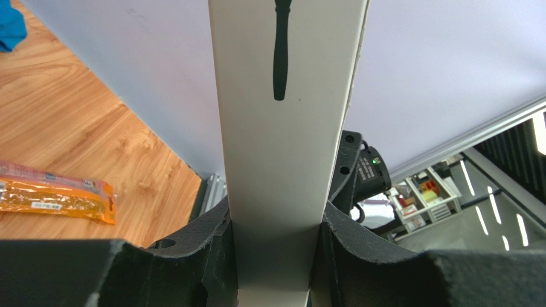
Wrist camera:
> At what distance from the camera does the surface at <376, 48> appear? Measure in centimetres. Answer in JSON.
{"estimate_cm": 62.5}
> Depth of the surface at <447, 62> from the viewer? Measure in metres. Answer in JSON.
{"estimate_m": 0.645}
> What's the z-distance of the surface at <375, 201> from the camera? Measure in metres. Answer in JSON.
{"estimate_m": 0.477}
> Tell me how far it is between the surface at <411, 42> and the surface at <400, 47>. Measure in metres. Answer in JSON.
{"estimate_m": 0.025}
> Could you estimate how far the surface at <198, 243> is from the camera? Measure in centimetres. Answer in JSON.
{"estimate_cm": 7.4}
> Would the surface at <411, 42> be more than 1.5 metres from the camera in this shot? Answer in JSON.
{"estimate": false}
